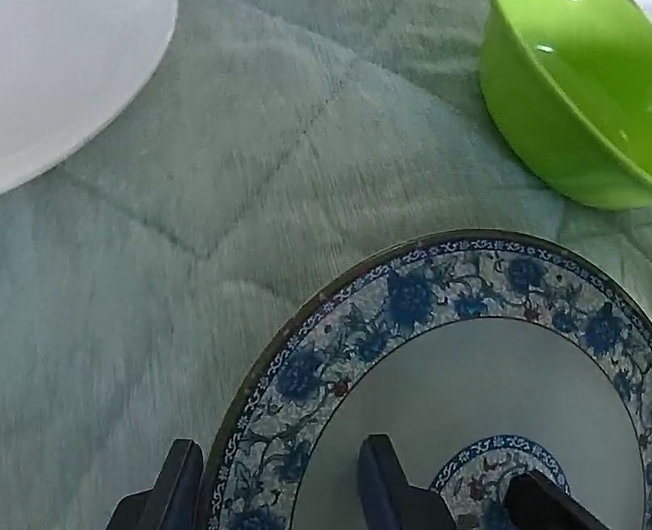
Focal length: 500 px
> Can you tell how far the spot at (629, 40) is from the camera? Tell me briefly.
Depth: 0.18 metres.
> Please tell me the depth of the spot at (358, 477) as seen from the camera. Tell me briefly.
Estimated at 0.11 metres.
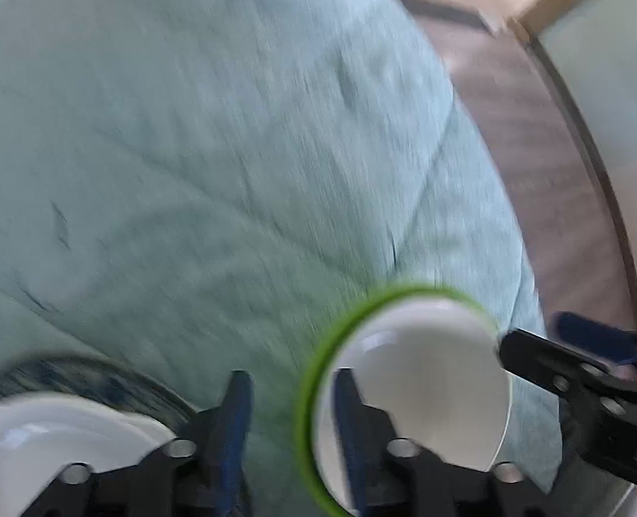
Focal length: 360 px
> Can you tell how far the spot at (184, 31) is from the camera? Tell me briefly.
Depth: 0.20 metres.
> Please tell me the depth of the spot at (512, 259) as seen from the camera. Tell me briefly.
Estimated at 0.25 metres.
